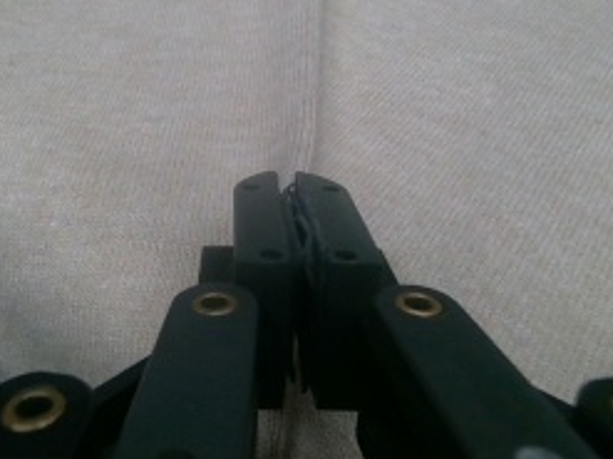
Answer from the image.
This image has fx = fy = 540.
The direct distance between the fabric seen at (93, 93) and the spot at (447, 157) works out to 9.2 cm.
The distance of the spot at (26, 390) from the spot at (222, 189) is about 5.7 cm.
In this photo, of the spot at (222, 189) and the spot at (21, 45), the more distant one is the spot at (21, 45).
